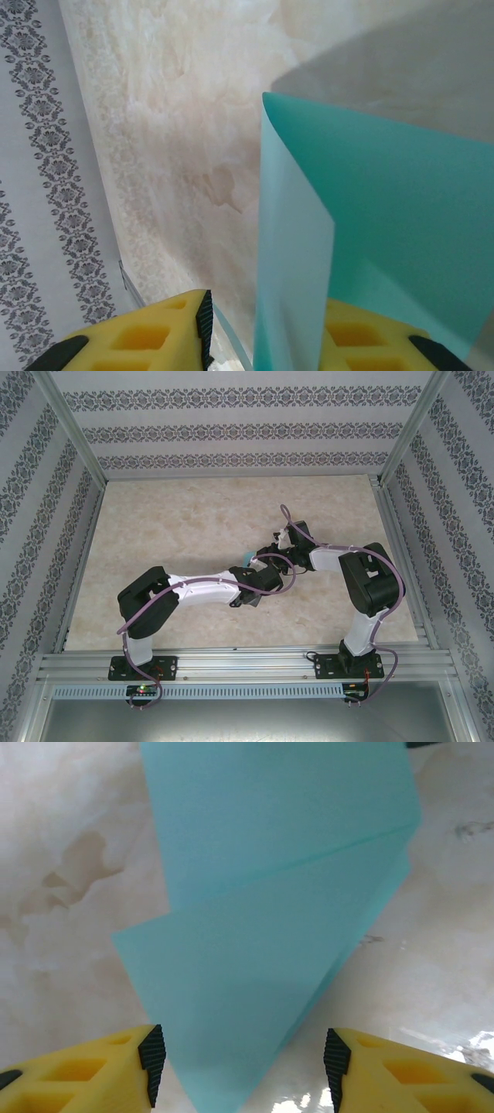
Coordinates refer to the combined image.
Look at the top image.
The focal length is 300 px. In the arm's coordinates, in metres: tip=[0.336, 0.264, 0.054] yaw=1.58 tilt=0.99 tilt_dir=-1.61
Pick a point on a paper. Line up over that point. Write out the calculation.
Paper: pixel (385, 217)
Spot straight below the gripper: (339, 259)
Gap right in the picture ~ 0.014 m
Gap up in the picture ~ 0.024 m
Picture right, in the arm's axes = (cos(yaw), sin(yaw)) = (cos(1.58), sin(1.58)) = (-0.009, 1.000)
Picture up, in the arm's axes = (-sin(yaw), cos(yaw)) = (-1.000, -0.009)
Move = gap right * picture right + gap up * picture up = 0.014 * (-0.009, 1.000) + 0.024 * (-1.000, -0.009) = (-0.024, 0.014) m
New position = tip + move = (0.336, 0.264) + (-0.024, 0.014) = (0.312, 0.278) m
Distance to move = sqrt((-0.024)**2 + 0.014**2) = 0.028 m
Lined up before moving (within 0.02 m)? 0.028 >= 0.02, so no
